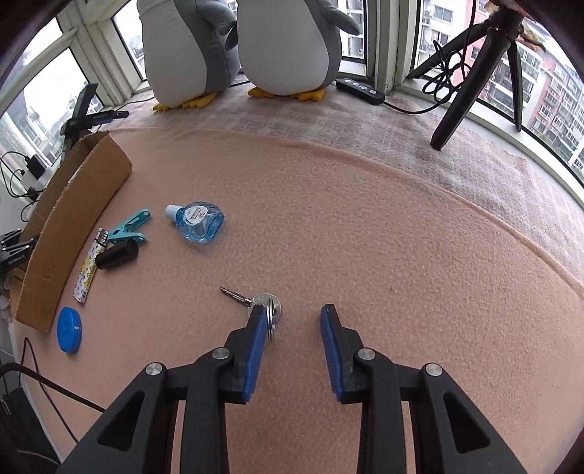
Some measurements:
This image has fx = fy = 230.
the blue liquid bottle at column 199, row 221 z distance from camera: 0.14 meters.
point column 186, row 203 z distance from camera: 0.17 meters.
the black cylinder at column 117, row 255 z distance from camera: 0.15 meters.
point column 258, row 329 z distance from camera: 0.10 meters.
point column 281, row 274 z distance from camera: 0.15 meters.
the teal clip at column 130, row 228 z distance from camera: 0.17 meters.
